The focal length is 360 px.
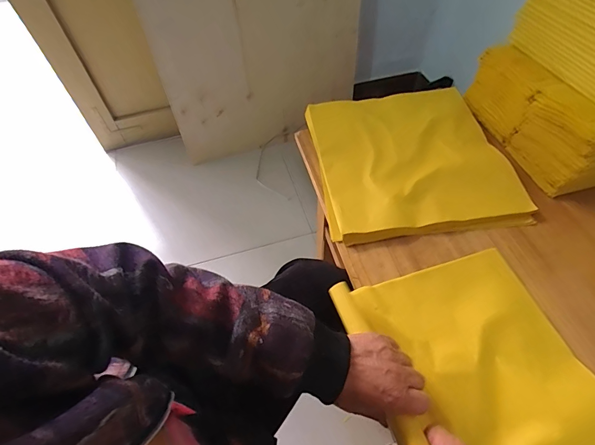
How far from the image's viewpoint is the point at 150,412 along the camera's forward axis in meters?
0.253

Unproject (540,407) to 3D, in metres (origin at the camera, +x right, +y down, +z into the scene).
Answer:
(0.257, 0.197, 0.379)

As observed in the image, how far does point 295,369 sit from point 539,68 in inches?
22.39

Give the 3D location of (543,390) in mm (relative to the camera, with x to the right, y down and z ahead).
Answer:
(266, 183, 388)

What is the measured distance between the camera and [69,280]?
24.3cm

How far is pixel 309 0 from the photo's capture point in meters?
0.993

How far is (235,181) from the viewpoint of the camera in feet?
3.852

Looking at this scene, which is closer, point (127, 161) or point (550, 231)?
point (550, 231)

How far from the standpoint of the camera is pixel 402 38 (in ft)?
4.073

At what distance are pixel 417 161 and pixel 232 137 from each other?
0.795 m

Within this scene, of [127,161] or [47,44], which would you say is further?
[127,161]

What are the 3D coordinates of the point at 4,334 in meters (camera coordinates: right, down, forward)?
(-0.164, 0.063, 0.201)

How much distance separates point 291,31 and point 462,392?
100.3 centimetres

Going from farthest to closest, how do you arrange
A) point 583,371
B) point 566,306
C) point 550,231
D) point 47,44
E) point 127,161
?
point 127,161 > point 47,44 > point 550,231 > point 566,306 > point 583,371

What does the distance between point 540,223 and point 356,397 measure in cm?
39.1

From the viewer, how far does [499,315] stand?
438 millimetres

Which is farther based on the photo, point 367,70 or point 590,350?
point 367,70

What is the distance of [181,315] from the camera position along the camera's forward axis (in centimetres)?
30.3

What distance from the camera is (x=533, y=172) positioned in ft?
1.906

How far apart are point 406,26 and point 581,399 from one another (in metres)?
1.200

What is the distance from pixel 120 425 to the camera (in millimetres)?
218

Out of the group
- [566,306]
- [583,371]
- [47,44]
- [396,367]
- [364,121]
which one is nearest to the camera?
[396,367]

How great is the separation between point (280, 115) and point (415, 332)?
0.964 m
